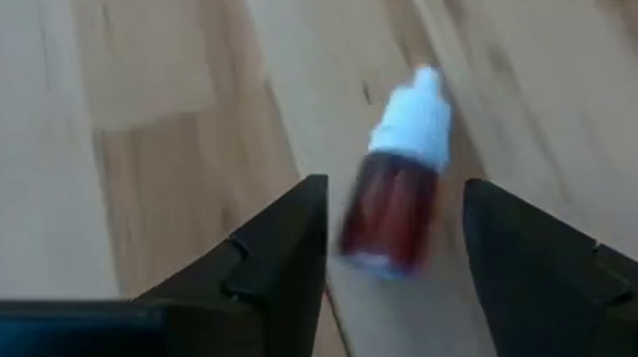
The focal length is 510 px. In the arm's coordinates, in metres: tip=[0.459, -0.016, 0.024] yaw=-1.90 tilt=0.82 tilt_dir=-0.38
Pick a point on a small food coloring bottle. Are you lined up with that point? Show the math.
Small food coloring bottle: at (392, 198)
Going straight down, the gripper lands at: (406, 204)
Error right in the picture ≈ -0.004 m
Error up in the picture ≈ 0.000 m
Picture right, in the arm's axes = (cos(yaw), sin(yaw)) = (cos(-1.90), sin(-1.90)) = (-0.323, -0.946)
Picture up, in the arm's axes = (-sin(yaw), cos(yaw)) = (0.946, -0.323)
Move = error right × picture right + error up × picture up = -0.004 × (-0.323, -0.946) + 0.000 × (0.946, -0.323) = (0.001, 0.004) m
Target = tip + move = (0.459, -0.016) + (0.001, 0.004) = (0.460, -0.012) m
Distance to move = √(0.001² + 0.004²) = 0.004 m
Lined up (within 0.02 m)? 0.004 < 0.02, so yes
